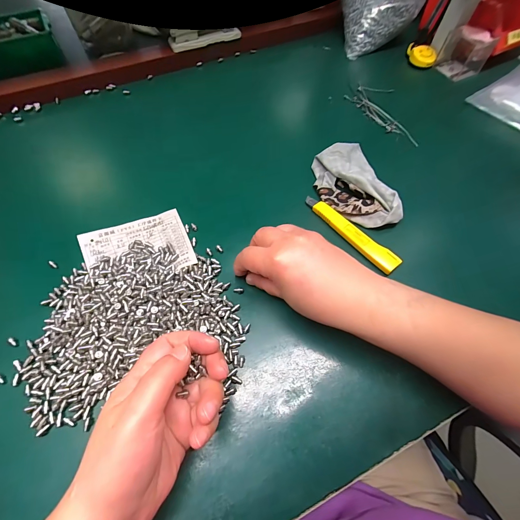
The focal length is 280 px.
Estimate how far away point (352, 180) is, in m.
0.33
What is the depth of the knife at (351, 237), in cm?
31.1
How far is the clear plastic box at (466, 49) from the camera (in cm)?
47.4
